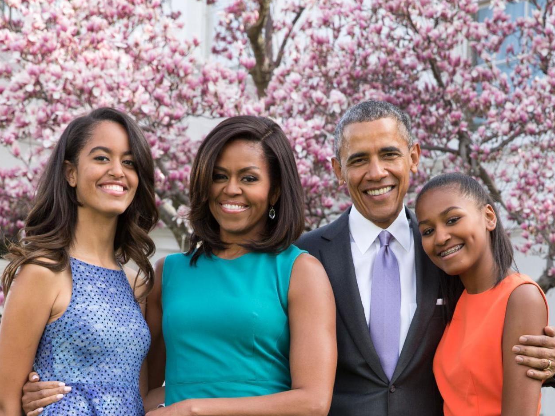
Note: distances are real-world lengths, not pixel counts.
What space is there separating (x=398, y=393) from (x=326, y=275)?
48cm

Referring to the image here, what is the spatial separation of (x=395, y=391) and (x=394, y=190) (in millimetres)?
720

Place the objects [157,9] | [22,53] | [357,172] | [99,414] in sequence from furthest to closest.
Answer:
[157,9] → [22,53] → [357,172] → [99,414]

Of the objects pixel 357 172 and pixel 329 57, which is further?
pixel 329 57

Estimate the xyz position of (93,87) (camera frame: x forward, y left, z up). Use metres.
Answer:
(6.66, 1.23, 0.80)

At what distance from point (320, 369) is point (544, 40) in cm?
504

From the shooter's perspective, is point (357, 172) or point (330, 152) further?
point (330, 152)

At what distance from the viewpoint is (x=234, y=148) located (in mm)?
3207

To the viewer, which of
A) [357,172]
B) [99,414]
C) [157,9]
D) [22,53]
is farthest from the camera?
[157,9]

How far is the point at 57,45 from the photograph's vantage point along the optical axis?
6.90 meters

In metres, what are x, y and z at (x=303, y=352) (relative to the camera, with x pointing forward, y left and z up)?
(3.02, -0.08, -0.44)

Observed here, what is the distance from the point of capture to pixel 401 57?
749 cm

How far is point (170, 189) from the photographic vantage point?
688cm

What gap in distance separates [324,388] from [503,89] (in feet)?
16.2

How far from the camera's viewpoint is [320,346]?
3.02 metres

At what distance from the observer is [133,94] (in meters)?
6.76

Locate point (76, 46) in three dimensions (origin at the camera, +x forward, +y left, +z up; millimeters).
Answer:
(7019, 1410, 1133)

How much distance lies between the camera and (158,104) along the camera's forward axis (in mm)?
7076

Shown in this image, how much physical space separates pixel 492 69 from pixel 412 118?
0.72m

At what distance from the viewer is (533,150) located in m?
7.44

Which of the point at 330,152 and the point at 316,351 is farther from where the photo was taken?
the point at 330,152

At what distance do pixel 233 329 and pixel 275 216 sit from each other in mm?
423

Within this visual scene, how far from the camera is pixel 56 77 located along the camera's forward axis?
21.6ft
